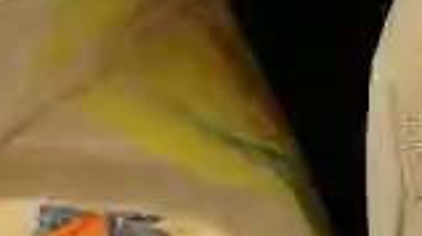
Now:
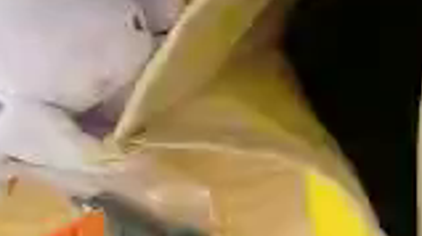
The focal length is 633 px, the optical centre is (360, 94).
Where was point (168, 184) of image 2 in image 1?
hidden
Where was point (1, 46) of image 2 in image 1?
out of view
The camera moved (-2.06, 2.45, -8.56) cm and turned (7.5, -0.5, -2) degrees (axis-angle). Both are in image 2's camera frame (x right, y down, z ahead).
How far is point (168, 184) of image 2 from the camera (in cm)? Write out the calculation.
Match in image 1: hidden, so can't triangulate
Depth: about 58.8 cm
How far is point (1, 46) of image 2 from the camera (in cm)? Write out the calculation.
Match in image 1: out of view, so can't triangulate
Depth: about 45.3 cm
